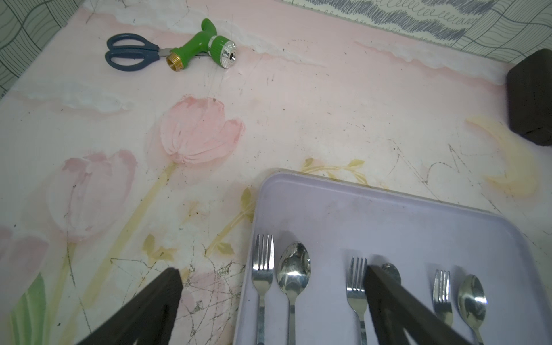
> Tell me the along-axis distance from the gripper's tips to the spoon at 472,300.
About 3.1 in along the axis.
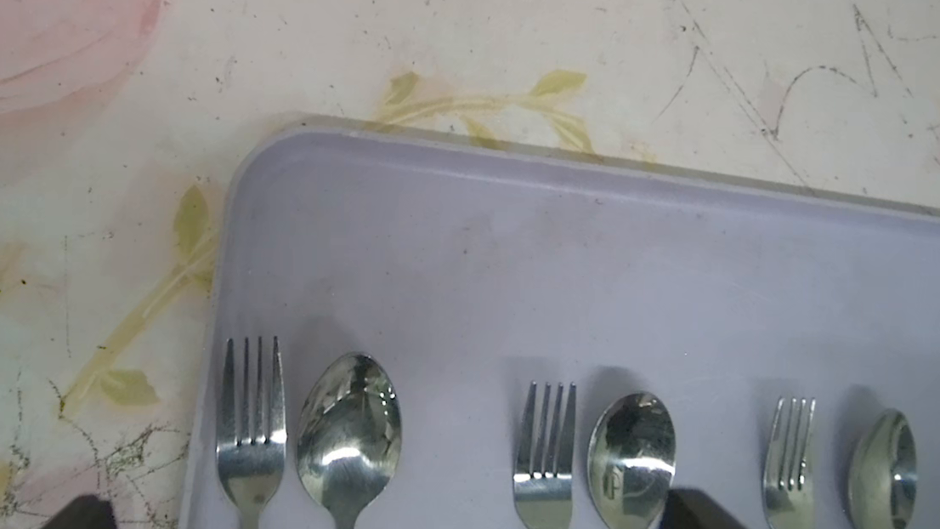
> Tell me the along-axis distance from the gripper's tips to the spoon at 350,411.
About 3.2 in along the axis.
